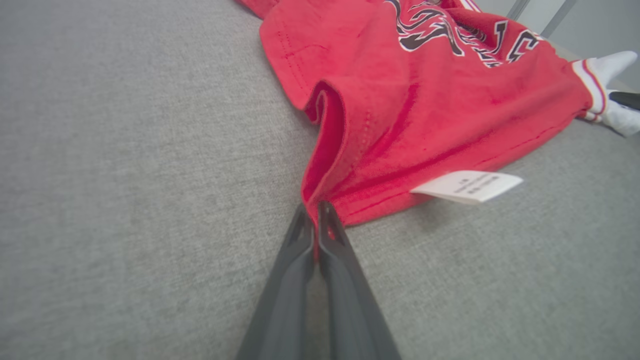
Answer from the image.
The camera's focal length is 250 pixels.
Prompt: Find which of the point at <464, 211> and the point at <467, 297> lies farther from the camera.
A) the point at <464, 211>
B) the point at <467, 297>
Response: A)

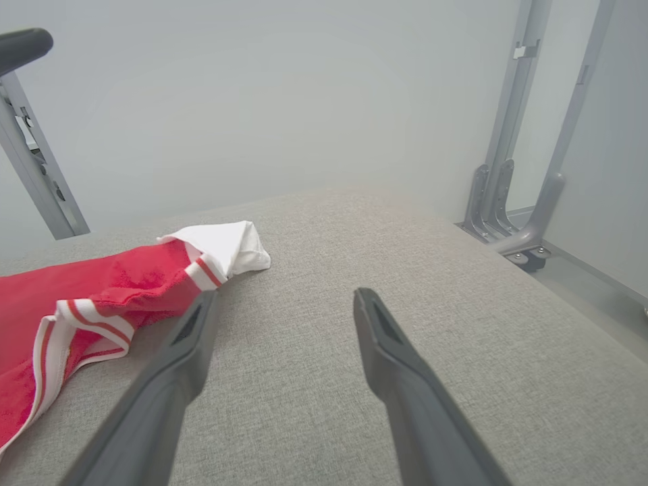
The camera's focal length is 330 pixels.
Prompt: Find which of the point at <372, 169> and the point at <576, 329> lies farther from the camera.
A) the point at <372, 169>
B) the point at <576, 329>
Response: A)

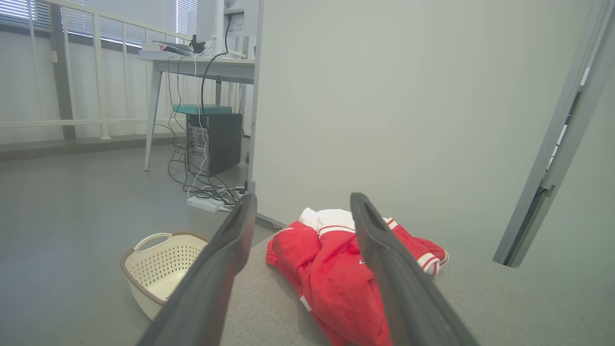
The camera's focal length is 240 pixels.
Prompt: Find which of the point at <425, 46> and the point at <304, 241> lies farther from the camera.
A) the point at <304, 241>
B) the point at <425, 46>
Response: B)

